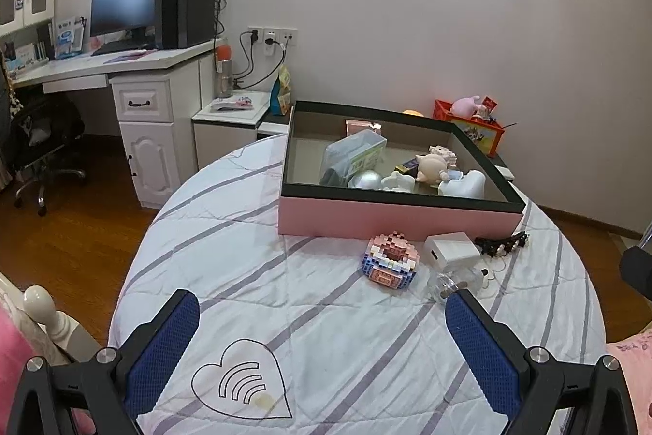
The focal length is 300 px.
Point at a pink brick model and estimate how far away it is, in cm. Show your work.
Position in the image: (392, 261)
Edges: (365, 250), (416, 269)
Size in the image = √((416 - 365)² + (269 - 250)²) = 54 px
Actual size ≈ 4.9 cm
Depth = focal length · actual size / size in the image = 300 · 4.9 / 54 = 27.2 cm
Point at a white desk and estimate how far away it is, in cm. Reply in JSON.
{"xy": [134, 67], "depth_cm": 87.8}
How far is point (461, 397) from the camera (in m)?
0.172
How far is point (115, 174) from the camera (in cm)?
148.3
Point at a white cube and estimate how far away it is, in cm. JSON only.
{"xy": [451, 250], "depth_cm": 27.5}
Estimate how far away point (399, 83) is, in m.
1.355
